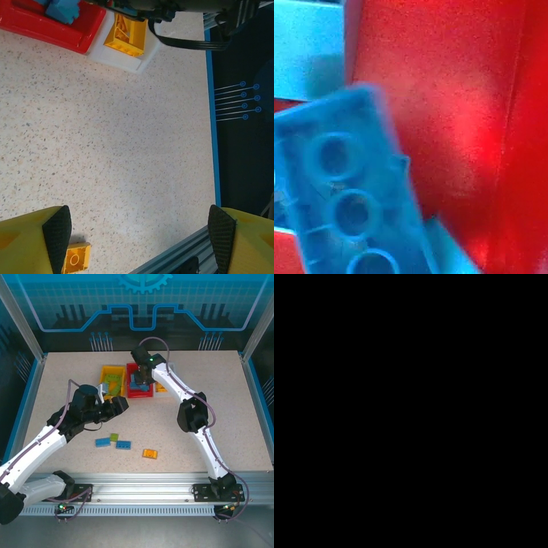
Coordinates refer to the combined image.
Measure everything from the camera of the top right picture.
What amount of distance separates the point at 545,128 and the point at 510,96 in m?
0.04

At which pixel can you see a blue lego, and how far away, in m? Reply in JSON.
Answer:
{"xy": [355, 240], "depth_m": 0.122}

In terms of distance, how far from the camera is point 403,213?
130mm

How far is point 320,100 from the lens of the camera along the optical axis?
0.434ft

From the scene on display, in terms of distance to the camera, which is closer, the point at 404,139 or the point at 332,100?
the point at 332,100

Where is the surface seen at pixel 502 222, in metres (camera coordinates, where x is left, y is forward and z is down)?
(-0.030, 0.149, 0.028)

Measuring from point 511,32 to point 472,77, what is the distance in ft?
0.07

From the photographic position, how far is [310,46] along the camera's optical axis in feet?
0.45

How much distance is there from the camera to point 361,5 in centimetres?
16.3

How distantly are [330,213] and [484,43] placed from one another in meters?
0.08

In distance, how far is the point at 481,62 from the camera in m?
0.17

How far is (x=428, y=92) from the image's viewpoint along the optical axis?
0.540 feet

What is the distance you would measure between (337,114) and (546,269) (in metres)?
0.07

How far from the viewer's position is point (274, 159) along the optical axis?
0.425 feet

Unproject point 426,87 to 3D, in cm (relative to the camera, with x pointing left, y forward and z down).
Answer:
(-0.6, 16.5, -1.8)

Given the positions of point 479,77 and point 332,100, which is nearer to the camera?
point 332,100

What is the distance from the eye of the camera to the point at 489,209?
0.538ft
